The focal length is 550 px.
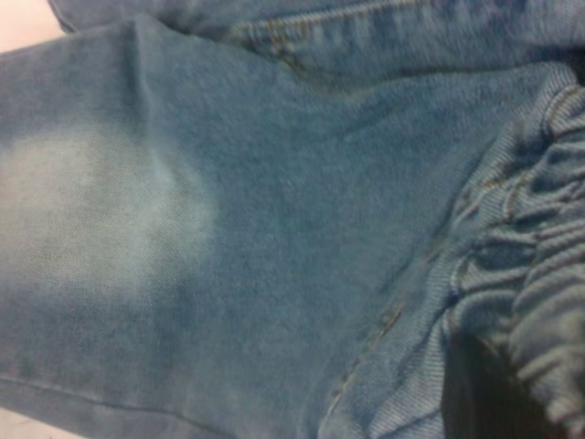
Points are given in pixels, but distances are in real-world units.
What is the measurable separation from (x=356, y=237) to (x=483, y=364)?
0.123m

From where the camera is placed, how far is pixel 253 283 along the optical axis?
26.8 cm

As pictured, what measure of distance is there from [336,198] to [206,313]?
0.098 metres

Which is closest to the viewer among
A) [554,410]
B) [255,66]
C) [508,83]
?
[554,410]

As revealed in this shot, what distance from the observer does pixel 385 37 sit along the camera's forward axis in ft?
0.707

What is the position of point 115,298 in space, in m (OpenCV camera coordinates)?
(-0.095, 0.040, 0.308)

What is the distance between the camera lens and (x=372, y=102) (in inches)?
8.57

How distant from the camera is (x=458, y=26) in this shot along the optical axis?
0.198 metres

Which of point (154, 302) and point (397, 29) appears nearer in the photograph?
point (397, 29)

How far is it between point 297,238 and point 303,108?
5.7cm

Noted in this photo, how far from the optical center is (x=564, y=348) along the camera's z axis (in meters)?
0.116

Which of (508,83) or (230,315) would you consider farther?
(230,315)

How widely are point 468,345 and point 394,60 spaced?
0.131m

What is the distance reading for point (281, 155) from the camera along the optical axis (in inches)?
9.82

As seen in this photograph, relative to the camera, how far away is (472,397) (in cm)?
9.9

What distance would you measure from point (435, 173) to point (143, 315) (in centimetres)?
17.8

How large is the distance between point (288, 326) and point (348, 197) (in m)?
0.069

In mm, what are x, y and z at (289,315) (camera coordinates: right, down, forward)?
(1, 42, 257)

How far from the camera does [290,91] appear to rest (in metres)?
0.238

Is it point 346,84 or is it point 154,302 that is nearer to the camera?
point 346,84

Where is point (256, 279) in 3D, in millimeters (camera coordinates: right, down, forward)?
(-15, 26, 267)

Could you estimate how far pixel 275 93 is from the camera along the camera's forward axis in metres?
0.242

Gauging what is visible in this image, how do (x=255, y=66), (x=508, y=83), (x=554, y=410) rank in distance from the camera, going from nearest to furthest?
(x=554, y=410) < (x=508, y=83) < (x=255, y=66)
